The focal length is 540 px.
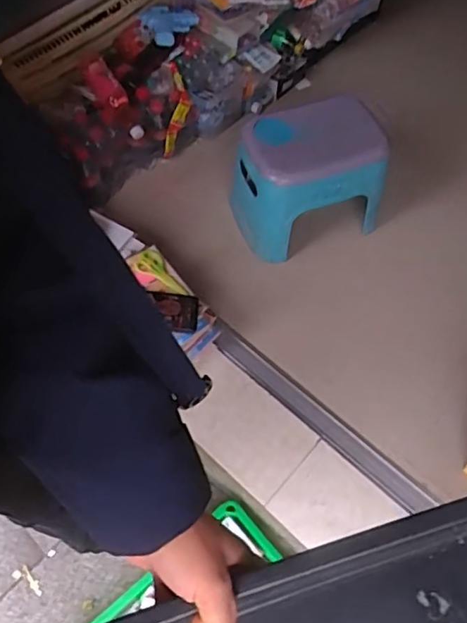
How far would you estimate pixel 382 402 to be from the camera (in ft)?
4.747

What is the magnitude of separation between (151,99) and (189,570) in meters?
1.087

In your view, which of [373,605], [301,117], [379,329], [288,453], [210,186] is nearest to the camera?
[373,605]

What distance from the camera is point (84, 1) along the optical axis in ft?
3.893

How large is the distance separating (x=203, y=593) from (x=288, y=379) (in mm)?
772

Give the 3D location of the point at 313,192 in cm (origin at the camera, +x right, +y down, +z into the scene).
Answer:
(16.1, -23.8, 106.9)

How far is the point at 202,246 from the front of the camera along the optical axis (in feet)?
4.347

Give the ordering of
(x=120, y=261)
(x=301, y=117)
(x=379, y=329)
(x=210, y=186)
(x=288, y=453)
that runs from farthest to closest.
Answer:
(x=379, y=329), (x=210, y=186), (x=301, y=117), (x=288, y=453), (x=120, y=261)

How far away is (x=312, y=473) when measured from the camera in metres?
0.968

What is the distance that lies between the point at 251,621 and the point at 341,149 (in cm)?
90.1

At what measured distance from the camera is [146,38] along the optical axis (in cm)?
122.0

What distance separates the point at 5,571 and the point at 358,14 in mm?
1578

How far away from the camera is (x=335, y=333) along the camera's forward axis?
1457 mm

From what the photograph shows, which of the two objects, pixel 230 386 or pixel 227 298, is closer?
pixel 230 386

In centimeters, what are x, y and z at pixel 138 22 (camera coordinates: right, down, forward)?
(-21.6, -65.6, 120.4)

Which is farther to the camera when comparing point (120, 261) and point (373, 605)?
point (373, 605)

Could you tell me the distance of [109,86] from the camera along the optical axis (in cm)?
117.0

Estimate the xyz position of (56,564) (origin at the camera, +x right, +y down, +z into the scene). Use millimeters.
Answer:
(-341, 489, 1042)

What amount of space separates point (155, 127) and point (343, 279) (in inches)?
23.45

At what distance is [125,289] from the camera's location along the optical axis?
285mm

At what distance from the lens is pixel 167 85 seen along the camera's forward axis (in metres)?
1.209

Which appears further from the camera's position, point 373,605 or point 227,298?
point 227,298

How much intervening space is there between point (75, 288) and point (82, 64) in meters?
1.056
